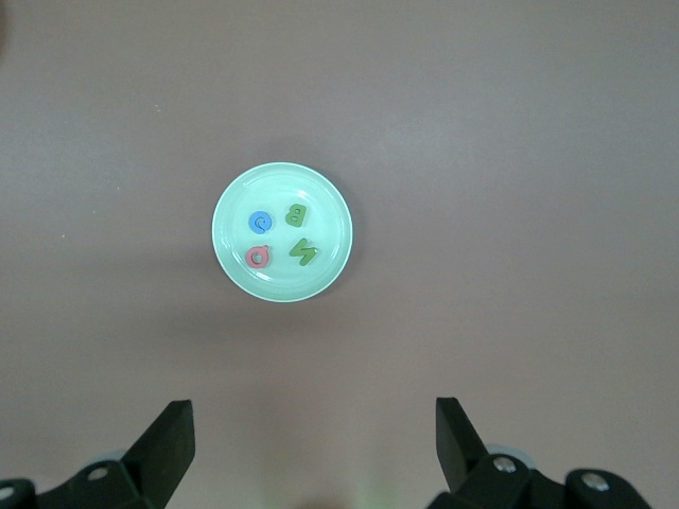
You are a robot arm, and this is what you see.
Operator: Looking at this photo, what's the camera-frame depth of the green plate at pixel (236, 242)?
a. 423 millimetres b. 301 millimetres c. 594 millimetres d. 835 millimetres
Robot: c. 594 millimetres
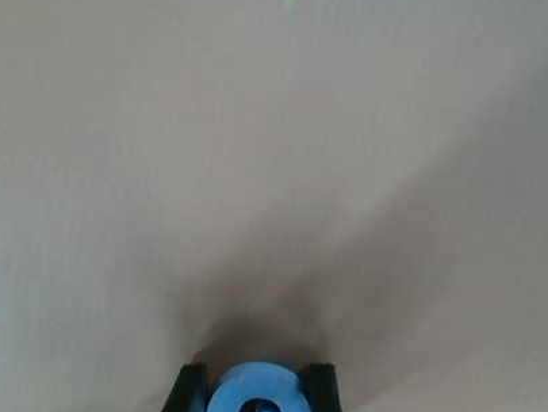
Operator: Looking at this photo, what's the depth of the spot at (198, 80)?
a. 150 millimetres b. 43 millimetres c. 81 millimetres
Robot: a. 150 millimetres
